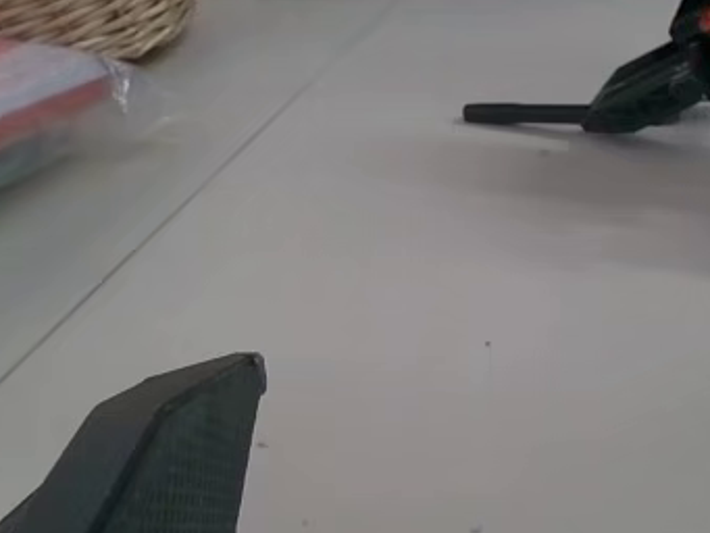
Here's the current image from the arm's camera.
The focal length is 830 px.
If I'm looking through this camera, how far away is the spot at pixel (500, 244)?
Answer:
Its depth is about 372 mm.
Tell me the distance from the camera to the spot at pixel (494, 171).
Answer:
428 mm from the camera.
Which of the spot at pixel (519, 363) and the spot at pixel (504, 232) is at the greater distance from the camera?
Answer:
The spot at pixel (504, 232), it's more distant.
